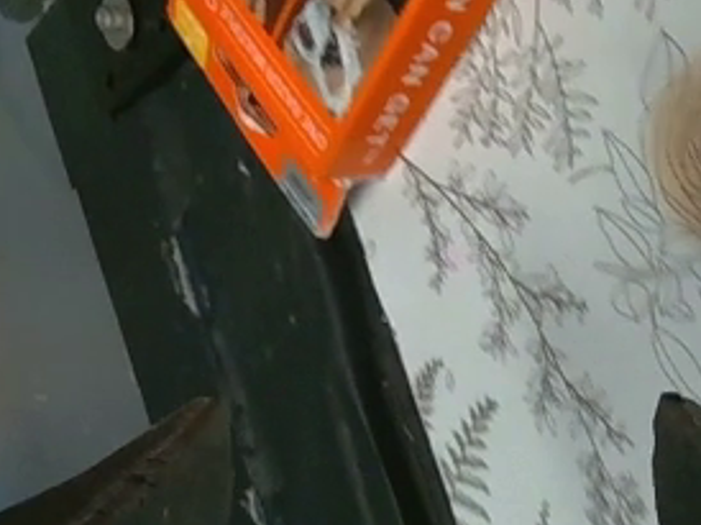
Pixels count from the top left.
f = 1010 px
Operator: What's the depth of the point at (489, 93) in this frame, in mm? Tell me briefly.
Robot: Looks like 240 millimeters.
Operator: I'm trying to tell which is farther from the camera, the point at (415, 195) or the point at (259, 193). Tell me briefly.
Robot: The point at (259, 193), by depth.
Operator: Depth check: is the point at (300, 113) in front of the point at (90, 11) from the camera's point of view?
Robot: Yes
